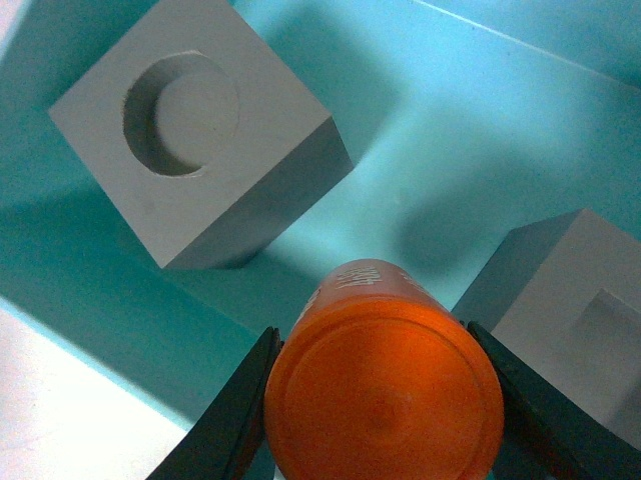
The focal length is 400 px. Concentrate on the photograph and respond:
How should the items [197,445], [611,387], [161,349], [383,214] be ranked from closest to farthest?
[197,445] < [611,387] < [161,349] < [383,214]

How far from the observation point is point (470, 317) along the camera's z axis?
0.568 feet

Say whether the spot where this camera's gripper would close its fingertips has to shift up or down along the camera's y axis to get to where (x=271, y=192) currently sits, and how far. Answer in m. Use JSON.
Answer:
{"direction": "up", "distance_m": 0.045}

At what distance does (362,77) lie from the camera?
0.24 meters

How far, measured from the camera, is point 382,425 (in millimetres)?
74

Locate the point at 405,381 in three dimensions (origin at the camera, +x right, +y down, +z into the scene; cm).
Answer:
(1.6, 2.5, 7.4)

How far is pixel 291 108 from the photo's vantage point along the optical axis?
15.6 cm

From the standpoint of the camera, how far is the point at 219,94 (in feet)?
0.55

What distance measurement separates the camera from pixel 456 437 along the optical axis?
7.3cm

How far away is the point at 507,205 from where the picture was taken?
21.8 cm

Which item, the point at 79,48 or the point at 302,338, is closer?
the point at 302,338

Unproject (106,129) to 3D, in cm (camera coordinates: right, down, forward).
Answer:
(-9.2, -5.0, 17.0)

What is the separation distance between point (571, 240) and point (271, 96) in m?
0.12

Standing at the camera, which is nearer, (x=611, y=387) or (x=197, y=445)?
(x=197, y=445)

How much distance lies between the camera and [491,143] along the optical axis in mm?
223

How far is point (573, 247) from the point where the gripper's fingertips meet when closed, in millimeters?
89

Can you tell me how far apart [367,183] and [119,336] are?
148 mm

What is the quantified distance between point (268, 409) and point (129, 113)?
150 mm

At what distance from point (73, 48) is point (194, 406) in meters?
0.16

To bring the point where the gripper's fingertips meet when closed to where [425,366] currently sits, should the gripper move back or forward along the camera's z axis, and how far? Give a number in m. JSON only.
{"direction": "back", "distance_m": 0.027}

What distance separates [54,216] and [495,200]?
0.23m

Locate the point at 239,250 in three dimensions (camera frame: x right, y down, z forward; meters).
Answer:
(-0.042, 0.003, 0.206)

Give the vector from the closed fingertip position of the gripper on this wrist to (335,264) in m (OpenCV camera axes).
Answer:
(0.000, -0.011, 0.129)

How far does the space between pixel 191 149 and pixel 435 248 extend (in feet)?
0.45

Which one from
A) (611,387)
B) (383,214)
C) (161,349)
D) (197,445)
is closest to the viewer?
(197,445)

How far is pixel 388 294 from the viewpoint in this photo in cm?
7.6

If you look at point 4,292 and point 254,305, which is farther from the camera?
point 254,305
